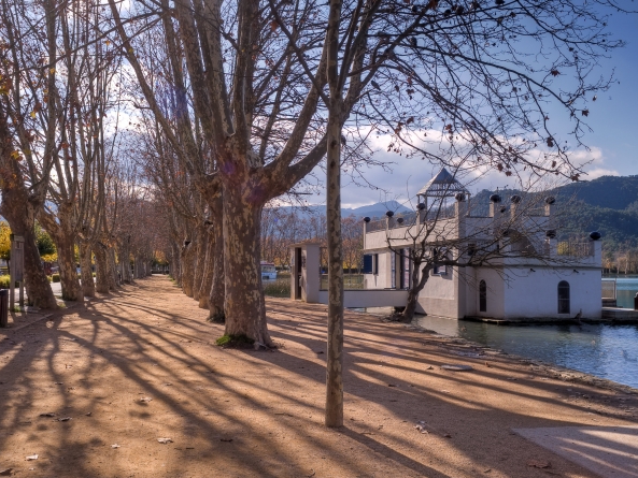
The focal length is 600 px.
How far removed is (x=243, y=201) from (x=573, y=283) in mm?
28777

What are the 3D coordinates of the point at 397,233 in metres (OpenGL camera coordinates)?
(4.88, 0.34, -37.58)

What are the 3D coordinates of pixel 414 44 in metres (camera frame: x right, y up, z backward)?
(1.17, 2.38, -7.38)

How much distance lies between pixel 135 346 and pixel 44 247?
5587cm

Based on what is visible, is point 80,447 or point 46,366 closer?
point 80,447

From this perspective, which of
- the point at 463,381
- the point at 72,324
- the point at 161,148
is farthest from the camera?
the point at 161,148

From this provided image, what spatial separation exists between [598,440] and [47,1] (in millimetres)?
10476

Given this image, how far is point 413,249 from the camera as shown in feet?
75.9

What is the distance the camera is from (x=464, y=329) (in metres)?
29.1

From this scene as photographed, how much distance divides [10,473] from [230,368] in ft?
15.7

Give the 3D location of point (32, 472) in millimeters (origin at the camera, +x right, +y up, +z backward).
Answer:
(-2079, -1696, -4318)

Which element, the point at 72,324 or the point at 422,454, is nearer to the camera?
the point at 422,454

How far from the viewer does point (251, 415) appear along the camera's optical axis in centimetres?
625

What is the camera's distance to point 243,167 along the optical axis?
10.1 m

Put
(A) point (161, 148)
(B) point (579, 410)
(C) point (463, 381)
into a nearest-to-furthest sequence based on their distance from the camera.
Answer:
(B) point (579, 410) < (C) point (463, 381) < (A) point (161, 148)

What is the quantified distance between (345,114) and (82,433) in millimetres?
5753

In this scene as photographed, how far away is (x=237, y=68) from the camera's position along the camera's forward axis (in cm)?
959

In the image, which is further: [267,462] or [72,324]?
[72,324]

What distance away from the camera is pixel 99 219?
2767cm

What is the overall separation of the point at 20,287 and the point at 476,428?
13834 mm

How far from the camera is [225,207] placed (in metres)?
10.4

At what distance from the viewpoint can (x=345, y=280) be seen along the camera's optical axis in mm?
48917

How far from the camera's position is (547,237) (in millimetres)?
28918
